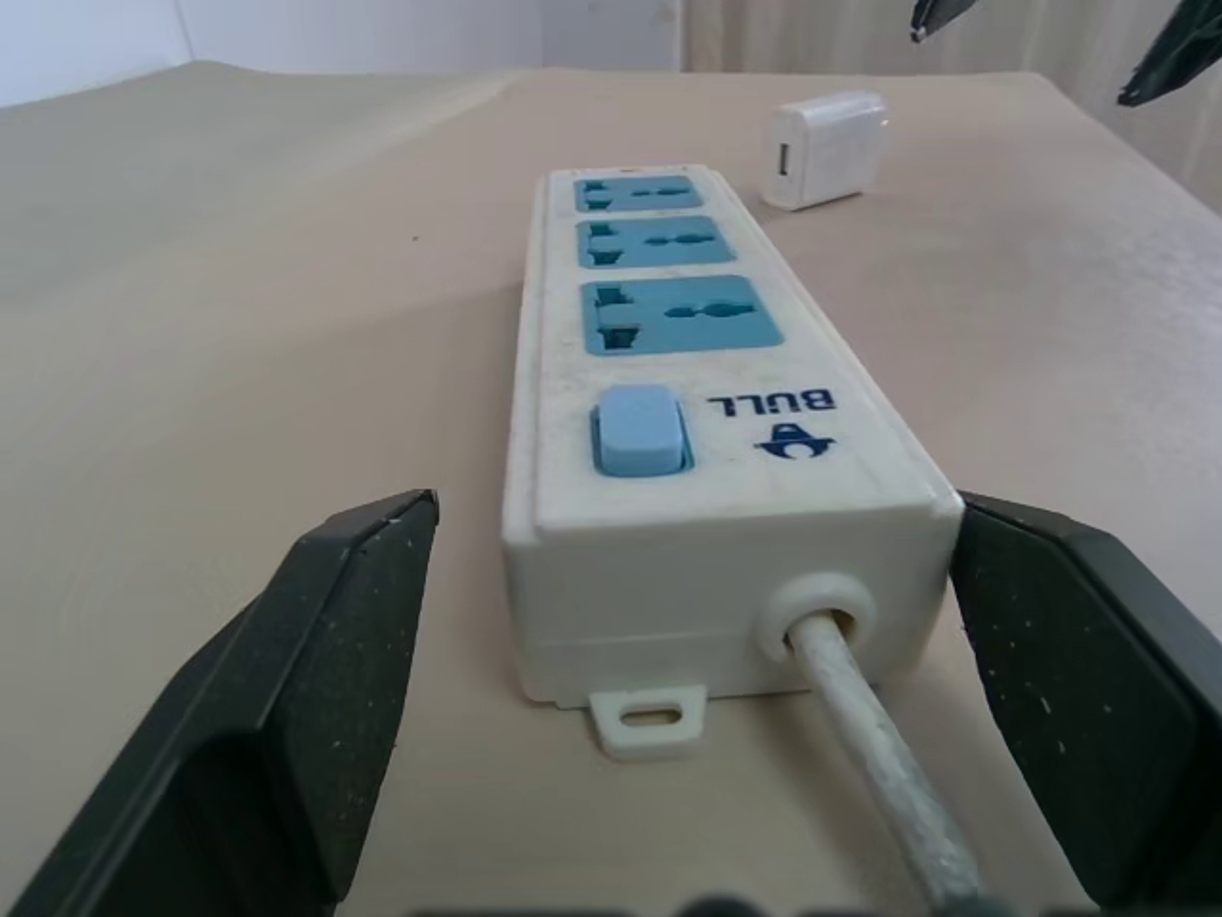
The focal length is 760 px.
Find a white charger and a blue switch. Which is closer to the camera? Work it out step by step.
White charger: pixel (825, 149), depth ~ 27.2 cm
Blue switch: pixel (638, 430), depth ~ 9.5 cm
Comparison: 9.5 < 27.2
Answer: blue switch
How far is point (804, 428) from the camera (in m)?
0.101
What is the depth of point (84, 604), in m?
0.128
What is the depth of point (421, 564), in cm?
10.0
